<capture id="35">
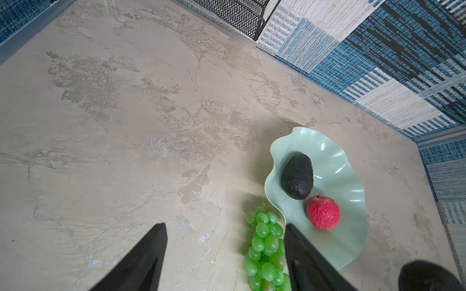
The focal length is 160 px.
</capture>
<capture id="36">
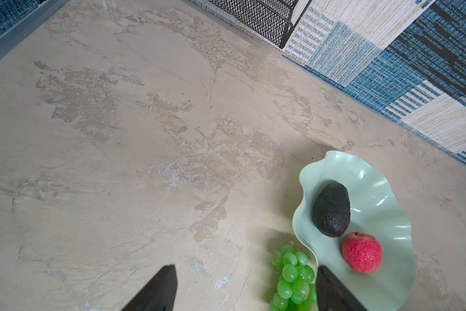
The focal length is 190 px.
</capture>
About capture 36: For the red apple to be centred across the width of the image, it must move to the left.
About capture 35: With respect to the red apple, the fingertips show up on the left side of the frame.
